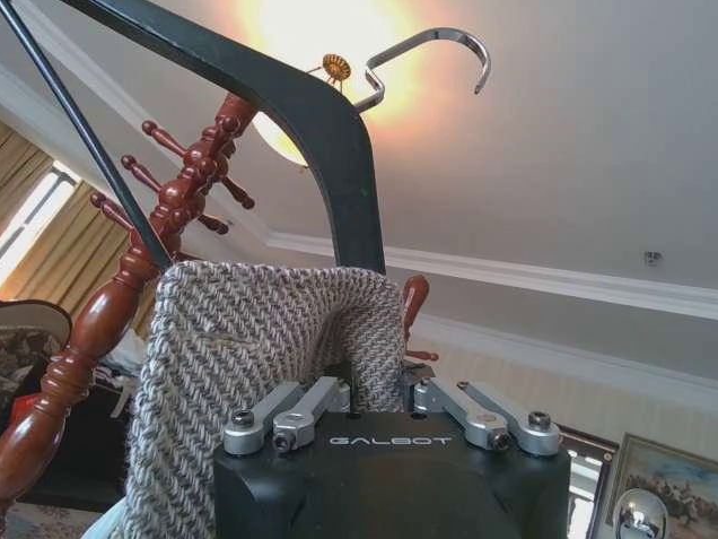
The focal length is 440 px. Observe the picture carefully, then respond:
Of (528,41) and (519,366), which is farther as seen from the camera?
(519,366)

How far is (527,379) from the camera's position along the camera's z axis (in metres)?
3.57

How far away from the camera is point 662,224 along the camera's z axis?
207.5 centimetres

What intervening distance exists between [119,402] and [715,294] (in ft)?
11.86

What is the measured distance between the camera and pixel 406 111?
2.12 m

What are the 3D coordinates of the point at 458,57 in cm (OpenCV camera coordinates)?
(39.3, -83.7, 173.9)

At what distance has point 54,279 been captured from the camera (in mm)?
4075

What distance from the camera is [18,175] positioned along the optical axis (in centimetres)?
396.9

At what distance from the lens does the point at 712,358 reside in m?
2.72

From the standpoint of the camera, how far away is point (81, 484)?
9.647 ft

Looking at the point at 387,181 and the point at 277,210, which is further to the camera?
the point at 277,210

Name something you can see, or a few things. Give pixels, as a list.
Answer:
- knit (263, 338)

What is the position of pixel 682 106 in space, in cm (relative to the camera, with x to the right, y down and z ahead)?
(112.7, -56.7, 154.1)

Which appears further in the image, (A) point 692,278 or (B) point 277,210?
(B) point 277,210

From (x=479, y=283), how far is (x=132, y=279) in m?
2.69

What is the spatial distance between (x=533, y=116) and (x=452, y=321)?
2519 mm

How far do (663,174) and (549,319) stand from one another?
1559mm

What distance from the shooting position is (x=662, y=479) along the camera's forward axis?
2863 mm
